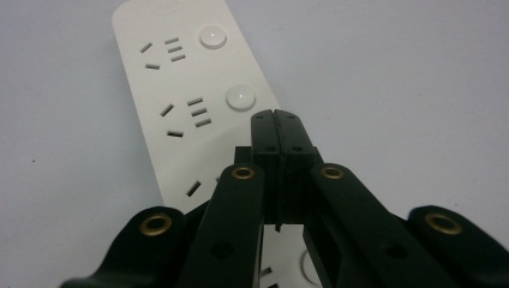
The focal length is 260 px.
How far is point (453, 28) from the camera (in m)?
0.199
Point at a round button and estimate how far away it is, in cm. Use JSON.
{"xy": [240, 97], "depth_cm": 12.9}
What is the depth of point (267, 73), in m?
0.177
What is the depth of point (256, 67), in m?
0.139
